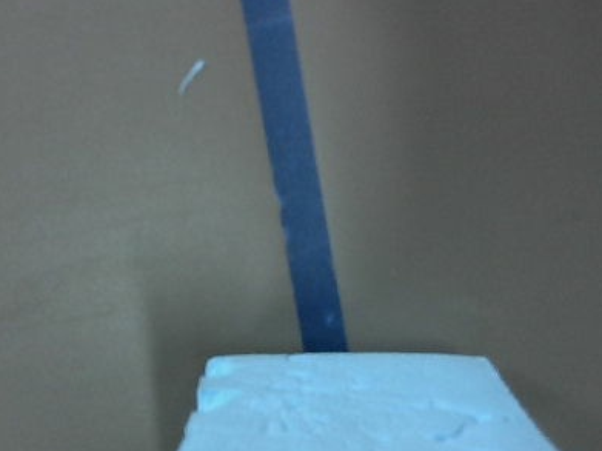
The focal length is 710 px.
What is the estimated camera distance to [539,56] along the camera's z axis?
0.162 meters

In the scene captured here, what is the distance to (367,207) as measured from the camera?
0.165 meters

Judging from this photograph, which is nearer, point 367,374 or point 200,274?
point 367,374

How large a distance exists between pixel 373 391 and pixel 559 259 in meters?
0.062

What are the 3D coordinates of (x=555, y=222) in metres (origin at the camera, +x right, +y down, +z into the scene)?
(0.059, -0.001, 0.166)

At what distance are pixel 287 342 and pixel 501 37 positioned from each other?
8.4 centimetres

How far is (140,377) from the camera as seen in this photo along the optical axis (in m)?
0.170

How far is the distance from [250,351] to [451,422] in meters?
0.061

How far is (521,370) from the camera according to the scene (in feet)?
0.558

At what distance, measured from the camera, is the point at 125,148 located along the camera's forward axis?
16.3 cm

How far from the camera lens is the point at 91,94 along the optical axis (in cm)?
16.1

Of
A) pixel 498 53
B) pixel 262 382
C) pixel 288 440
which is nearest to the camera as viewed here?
pixel 288 440

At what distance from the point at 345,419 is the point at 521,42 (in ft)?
0.305

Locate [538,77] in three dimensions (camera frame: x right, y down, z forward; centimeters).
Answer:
(5.3, -3.3, 16.2)

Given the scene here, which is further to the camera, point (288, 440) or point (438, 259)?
point (438, 259)

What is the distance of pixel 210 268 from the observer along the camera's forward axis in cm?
16.6

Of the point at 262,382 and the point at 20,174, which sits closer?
the point at 262,382

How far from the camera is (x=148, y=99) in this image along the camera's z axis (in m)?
0.162

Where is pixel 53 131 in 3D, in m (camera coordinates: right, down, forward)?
(-0.056, -0.021, 0.162)

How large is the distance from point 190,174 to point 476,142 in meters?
0.065

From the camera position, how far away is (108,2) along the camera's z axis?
0.522 feet

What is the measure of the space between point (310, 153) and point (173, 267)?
41 millimetres

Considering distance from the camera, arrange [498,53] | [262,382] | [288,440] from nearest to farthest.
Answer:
[288,440]
[262,382]
[498,53]
